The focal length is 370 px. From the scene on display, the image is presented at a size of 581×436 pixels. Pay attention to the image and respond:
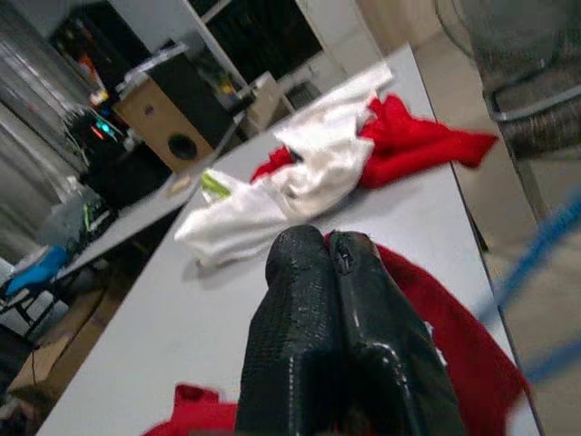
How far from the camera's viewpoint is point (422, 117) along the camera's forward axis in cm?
61.6

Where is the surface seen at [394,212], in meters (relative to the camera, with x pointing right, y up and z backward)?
(0.127, 0.008, -0.462)

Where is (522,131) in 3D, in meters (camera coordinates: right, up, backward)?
(0.588, 0.223, -0.937)

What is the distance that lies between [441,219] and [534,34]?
79.1cm

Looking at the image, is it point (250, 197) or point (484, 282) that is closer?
point (484, 282)

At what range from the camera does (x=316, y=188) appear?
534mm

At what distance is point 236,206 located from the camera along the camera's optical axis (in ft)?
1.944

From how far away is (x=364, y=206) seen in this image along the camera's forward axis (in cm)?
51.1

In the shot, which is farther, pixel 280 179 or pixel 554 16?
pixel 554 16

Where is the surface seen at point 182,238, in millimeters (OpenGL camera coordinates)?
(-189, -35, -633)

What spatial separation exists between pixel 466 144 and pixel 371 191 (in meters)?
0.136

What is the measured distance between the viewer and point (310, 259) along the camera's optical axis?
0.242 feet

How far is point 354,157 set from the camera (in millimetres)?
507

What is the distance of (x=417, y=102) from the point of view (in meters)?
0.675

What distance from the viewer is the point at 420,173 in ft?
1.615

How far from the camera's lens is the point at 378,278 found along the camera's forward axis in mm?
69

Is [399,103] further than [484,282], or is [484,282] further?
[399,103]

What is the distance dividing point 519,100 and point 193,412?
1078mm

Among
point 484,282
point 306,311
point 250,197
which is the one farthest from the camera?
point 250,197

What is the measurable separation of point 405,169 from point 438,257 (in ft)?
0.550

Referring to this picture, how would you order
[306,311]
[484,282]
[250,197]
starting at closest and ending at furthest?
[306,311]
[484,282]
[250,197]

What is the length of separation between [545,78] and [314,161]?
0.797 m

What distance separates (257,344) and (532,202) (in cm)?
119.9
